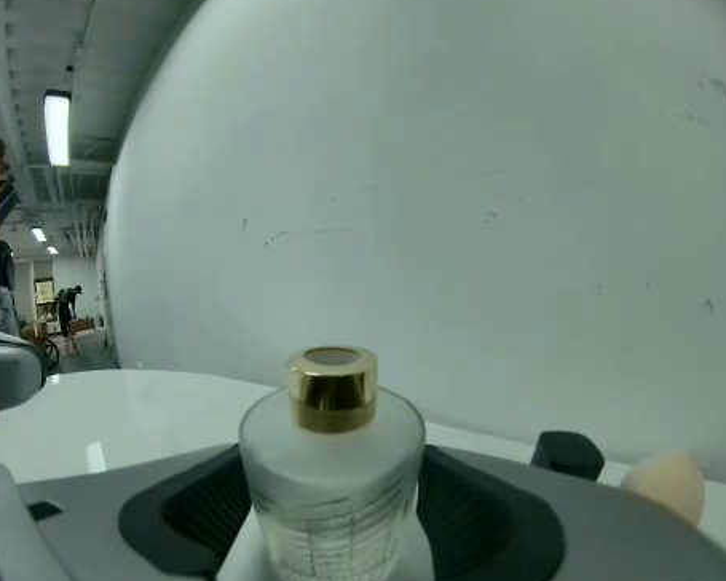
Operator: distance camera the spot at <396, 141>
Measure in mm. Just the number.
Robot: 219
Operator: nearer the camera? the spot at <305, 149> or the spot at <192, 348>
Robot: spot at <305, 149>
Operator: Depth check: which is nearer the camera, the spot at <150, 249> or the spot at <412, 348>?
Robot: spot at <412, 348>
Operator: What distance is the spot at <482, 200> from the camera at? Measure in mm. Just the number.
Robot: 186
Operator: camera to the spot at <512, 348> distance pls
Measure in mm. Just the number.
Robot: 175
Operator: What is the distance between the spot at <512, 348> and the spot at <305, 149>, measured point to point? Measure in mm. Just the number.
Robot: 304
